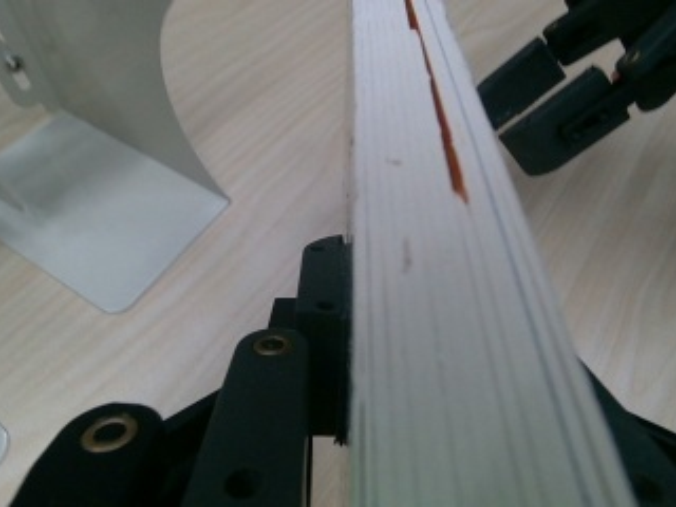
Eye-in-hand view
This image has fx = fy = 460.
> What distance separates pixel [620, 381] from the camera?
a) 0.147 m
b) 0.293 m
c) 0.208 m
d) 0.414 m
c) 0.208 m
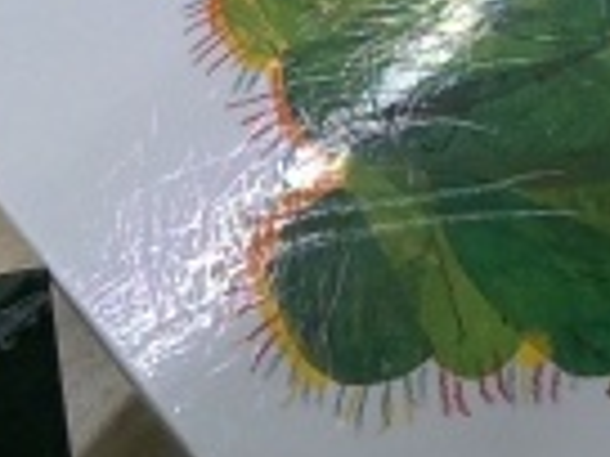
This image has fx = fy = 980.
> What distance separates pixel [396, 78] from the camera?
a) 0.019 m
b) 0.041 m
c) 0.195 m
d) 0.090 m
d) 0.090 m
